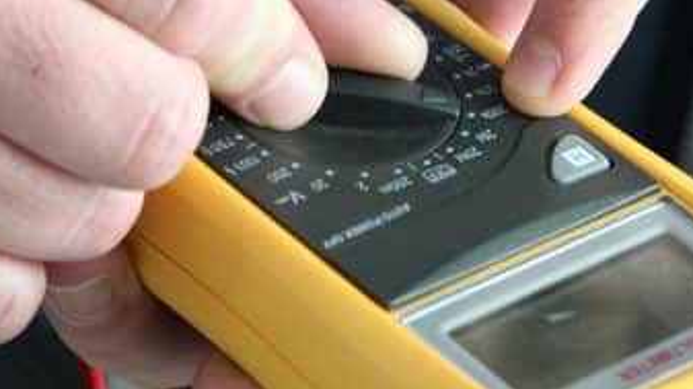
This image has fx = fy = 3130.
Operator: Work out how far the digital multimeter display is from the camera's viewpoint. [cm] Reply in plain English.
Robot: The digital multimeter display appears at a camera distance of 60.8 cm.
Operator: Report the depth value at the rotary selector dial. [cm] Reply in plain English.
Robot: The distance between the camera and the rotary selector dial comes out to 64.0 cm.
